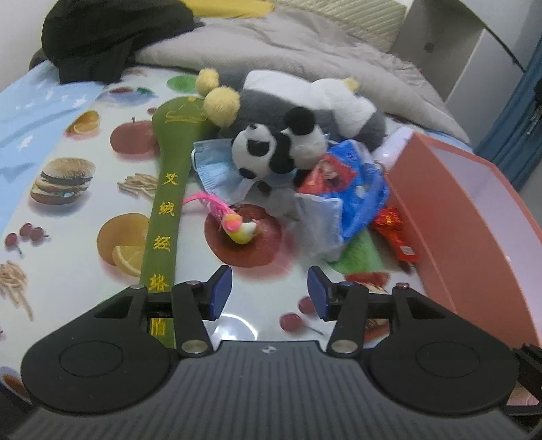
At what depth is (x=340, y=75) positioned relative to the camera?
55.5 centimetres

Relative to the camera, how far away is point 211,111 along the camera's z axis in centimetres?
27.3

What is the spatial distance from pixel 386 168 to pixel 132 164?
37.6cm

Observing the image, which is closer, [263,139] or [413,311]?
[413,311]

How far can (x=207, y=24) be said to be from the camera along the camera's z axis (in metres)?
0.798

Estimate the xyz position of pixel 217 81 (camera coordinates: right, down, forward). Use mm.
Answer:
(-78, -196, 336)

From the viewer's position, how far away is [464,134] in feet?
2.737

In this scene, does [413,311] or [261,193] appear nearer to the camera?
[413,311]

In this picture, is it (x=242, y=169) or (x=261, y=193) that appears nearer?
(x=242, y=169)

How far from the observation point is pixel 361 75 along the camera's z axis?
1.904ft

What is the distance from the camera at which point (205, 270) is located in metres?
0.234

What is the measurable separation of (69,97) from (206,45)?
0.348 m

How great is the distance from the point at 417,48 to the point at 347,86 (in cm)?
201.4

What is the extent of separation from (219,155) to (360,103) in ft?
0.781

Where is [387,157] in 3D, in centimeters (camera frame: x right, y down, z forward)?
(19.4, -9.1, 38.2)

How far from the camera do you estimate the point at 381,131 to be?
0.378 meters

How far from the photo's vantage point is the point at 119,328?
6.0 centimetres
